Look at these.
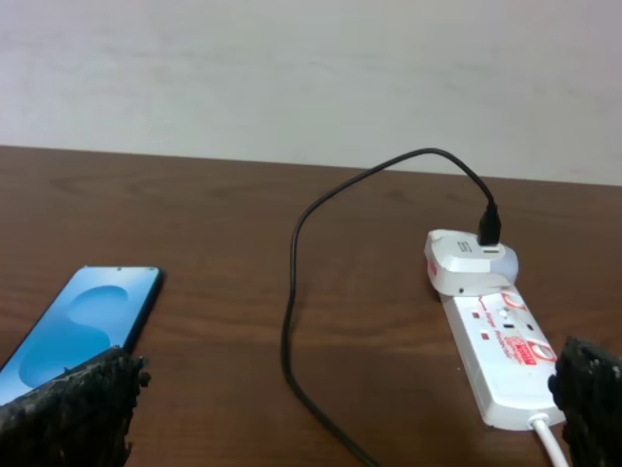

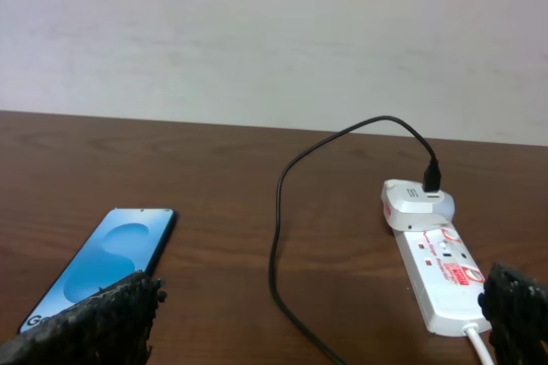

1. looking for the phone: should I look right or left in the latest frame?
Left.
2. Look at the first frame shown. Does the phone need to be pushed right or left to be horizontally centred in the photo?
Right.
